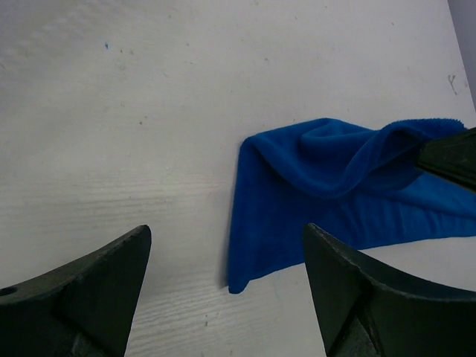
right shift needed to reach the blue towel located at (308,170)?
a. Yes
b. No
a. Yes
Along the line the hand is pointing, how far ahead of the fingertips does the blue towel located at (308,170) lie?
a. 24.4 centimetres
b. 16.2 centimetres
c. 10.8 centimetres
c. 10.8 centimetres
